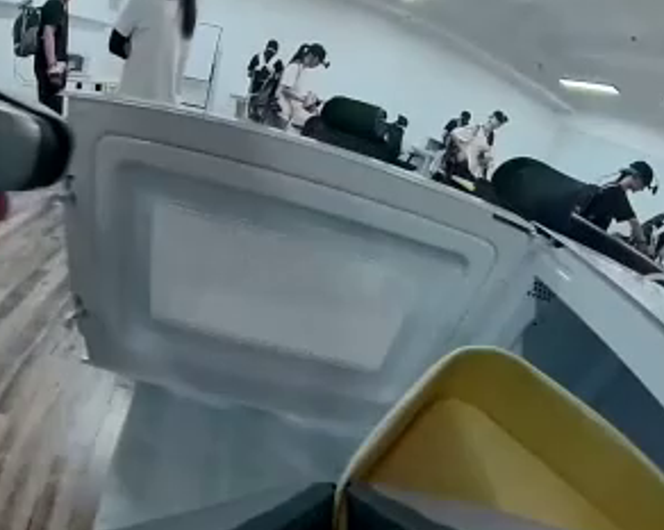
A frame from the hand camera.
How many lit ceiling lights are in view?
Just one
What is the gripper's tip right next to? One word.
Container
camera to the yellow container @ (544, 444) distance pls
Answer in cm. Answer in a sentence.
The yellow container @ (544, 444) lies at roughly 13.0 centimetres from the camera.
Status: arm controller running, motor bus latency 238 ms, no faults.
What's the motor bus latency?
It's 238 ms
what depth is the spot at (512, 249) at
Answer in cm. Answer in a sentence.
The distance from the camera to the spot at (512, 249) comes out to 24.1 centimetres.
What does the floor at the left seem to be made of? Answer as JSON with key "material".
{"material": "wood"}
